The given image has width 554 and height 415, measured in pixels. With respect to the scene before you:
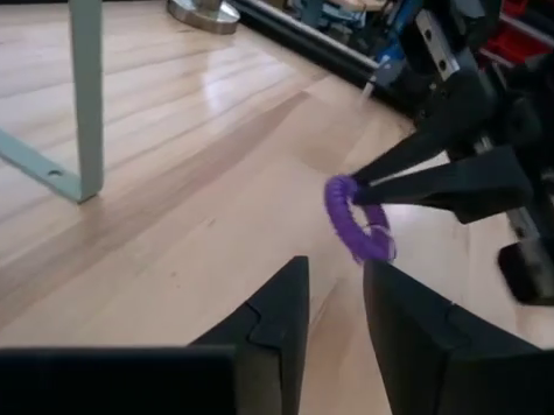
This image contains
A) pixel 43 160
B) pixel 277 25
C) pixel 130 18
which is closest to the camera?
pixel 43 160

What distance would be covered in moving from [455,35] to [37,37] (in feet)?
1.13

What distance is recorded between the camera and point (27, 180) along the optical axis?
22.3 centimetres

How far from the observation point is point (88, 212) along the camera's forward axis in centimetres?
21.9

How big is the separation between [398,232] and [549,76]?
0.16 meters

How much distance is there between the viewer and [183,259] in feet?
0.71

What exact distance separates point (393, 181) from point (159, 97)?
0.24 meters

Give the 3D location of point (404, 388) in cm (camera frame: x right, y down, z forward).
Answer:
(2.6, 3.7, 7.4)

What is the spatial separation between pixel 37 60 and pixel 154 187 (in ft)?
0.56

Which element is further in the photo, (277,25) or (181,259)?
(277,25)

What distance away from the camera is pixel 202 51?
451 mm

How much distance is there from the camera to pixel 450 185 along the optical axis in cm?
17.7

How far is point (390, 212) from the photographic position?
12.71 inches

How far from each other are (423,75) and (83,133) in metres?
0.20

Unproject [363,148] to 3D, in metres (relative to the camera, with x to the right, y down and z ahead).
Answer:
(0.093, -0.063, 0.402)

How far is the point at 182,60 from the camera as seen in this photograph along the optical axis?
1.361ft

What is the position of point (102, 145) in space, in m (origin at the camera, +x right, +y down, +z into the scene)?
(-0.092, -0.033, 0.206)

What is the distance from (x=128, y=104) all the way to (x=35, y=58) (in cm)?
8.4

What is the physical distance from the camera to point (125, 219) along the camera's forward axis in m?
0.22

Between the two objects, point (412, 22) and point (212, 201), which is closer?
point (412, 22)

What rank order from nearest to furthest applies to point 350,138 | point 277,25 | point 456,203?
point 456,203 → point 350,138 → point 277,25

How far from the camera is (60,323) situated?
16.9cm

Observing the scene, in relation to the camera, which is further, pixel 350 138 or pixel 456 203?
pixel 350 138
